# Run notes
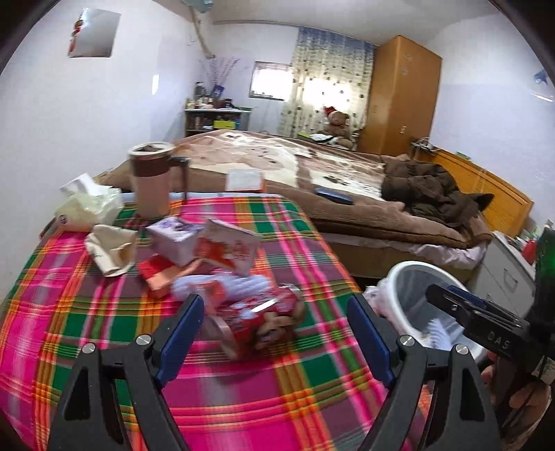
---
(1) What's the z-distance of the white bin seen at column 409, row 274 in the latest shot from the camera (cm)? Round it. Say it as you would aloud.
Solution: thirty-seven centimetres
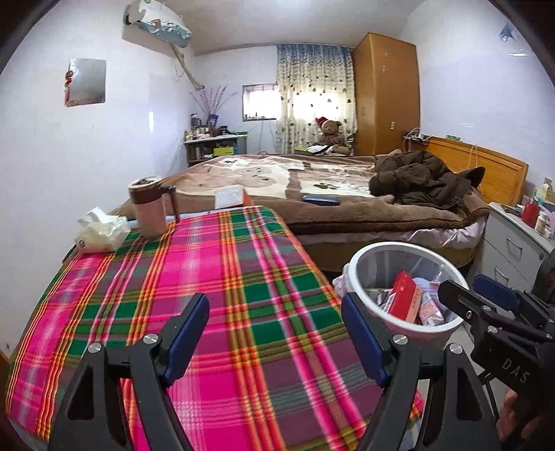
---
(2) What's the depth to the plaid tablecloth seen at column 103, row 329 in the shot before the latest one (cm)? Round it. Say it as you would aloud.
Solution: seventeen centimetres
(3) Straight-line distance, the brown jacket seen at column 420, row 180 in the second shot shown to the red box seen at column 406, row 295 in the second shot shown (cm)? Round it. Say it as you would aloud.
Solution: seventy-five centimetres
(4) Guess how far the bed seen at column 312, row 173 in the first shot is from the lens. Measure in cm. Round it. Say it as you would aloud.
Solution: ninety-nine centimetres
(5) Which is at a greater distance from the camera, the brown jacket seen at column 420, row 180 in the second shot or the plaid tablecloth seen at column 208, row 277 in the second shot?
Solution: the brown jacket
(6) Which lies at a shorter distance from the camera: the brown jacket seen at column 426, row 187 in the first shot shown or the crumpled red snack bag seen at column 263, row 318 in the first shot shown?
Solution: the crumpled red snack bag
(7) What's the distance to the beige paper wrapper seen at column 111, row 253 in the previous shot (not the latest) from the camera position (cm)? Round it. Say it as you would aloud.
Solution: twenty-four centimetres
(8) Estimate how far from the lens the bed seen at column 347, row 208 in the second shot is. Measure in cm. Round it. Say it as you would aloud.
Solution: seventy-one centimetres
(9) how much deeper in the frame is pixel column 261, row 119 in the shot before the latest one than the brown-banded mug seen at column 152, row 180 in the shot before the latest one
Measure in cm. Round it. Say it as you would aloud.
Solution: two hundred ten centimetres
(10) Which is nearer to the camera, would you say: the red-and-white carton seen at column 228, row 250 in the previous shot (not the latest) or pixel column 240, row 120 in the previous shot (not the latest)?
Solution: the red-and-white carton seen at column 228, row 250 in the previous shot (not the latest)
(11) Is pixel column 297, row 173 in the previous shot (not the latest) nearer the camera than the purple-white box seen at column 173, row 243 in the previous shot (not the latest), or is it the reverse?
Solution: the purple-white box seen at column 173, row 243 in the previous shot (not the latest)
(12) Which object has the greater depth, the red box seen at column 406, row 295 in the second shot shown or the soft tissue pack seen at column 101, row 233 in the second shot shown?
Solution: the soft tissue pack
